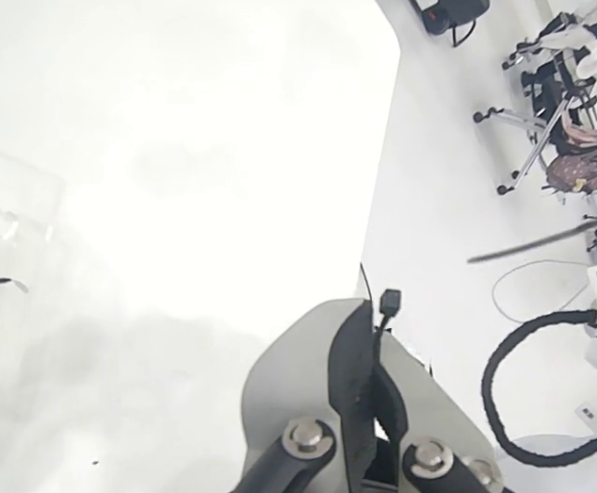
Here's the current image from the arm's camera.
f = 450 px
**i need the depth for the spot at pixel (475, 175)
In centimeters, please. No need to be exact.**
That's 269 cm.

**At what distance from the camera does the spot at pixel (441, 332) appear, in centimeters? No need to be exact.**
About 195 cm from the camera.

**Depth reading at the spot at pixel (53, 181), in centimeters? No need to be exact.**
The spot at pixel (53, 181) sits about 26 cm away.

**Need depth of the spot at pixel (345, 271) from the camera. In centimeters, please. No need to be exact.**
It's 42 cm away.

**Give me the range from the camera to the spot at pixel (148, 405). In centimeters, please. No need to be exact.**
Depth: 25 cm.

**what is distance between the spot at pixel (148, 405) and the spot at pixel (72, 254)
In centimeters, please. No need to be exact.**
About 9 cm.

